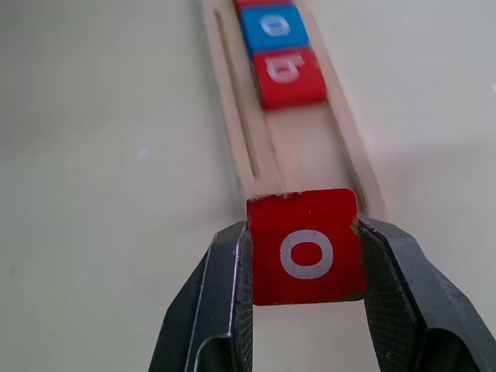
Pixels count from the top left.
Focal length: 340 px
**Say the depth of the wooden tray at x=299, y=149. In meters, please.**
0.165 meters

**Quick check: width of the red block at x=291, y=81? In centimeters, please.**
3.3 centimeters

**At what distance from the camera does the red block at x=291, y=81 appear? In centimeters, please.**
17.0 centimeters

